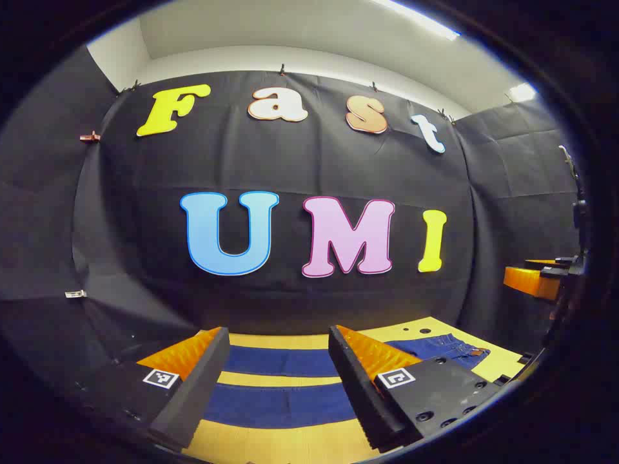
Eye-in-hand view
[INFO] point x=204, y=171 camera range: 23.1 in
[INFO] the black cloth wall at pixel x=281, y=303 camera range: 27.6 in
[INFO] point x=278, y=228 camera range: 26.4 in
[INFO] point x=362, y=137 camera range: 29.5 in
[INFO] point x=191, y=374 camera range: 2.5 in
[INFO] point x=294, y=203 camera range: 26.9 in
